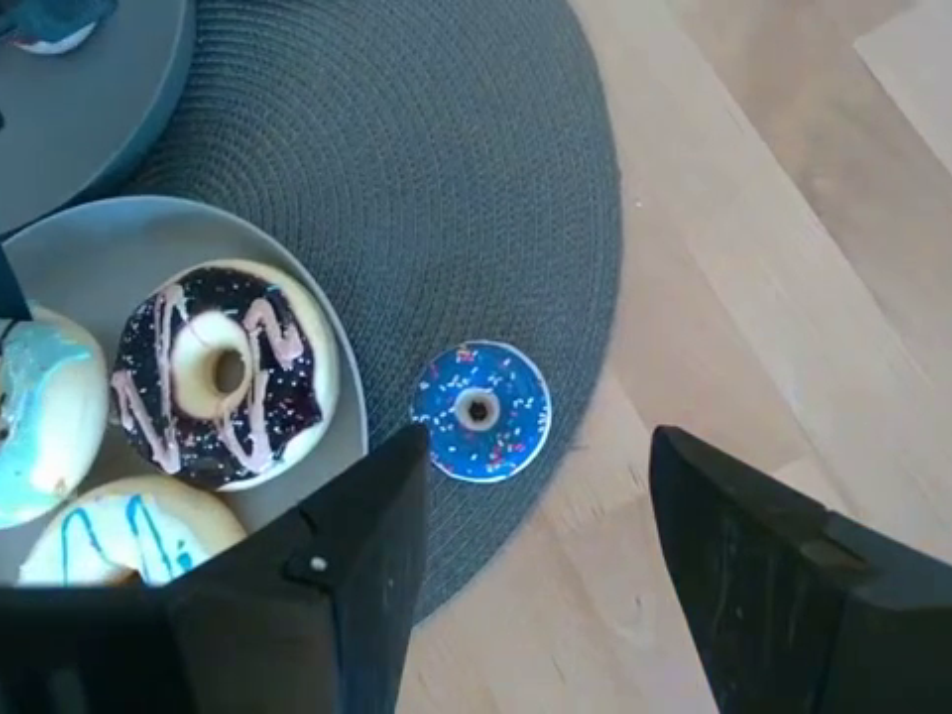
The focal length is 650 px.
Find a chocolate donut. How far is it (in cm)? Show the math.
Position in the image: (219, 433)
Endpoints: (122, 427), (326, 325)
Apparent size = √((326 − 122)² + (427 − 325)²) = 228 px
True size ≈ 7.9 cm
Depth = focal length × true size / apparent size = 650 × 7.9 / 228 = 22.5 cm
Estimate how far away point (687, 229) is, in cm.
24.2
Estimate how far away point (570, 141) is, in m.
0.252
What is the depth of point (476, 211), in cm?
25.3
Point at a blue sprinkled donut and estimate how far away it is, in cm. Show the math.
Position in the image: (482, 399)
Endpoints: (454, 347), (513, 475)
Apparent size = √((513 − 454)² + (475 − 347)²) = 141 px
True size ≈ 4.9 cm
Depth = focal length × true size / apparent size = 650 × 4.9 / 141 = 22.6 cm
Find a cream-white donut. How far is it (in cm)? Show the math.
Position in the image: (143, 526)
Endpoints: (43, 532), (239, 528)
Apparent size = √((239 − 43)² + (532 − 528)²) = 196 px
True size ≈ 6.7 cm
Depth = focal length × true size / apparent size = 650 × 6.7 / 196 = 22.2 cm
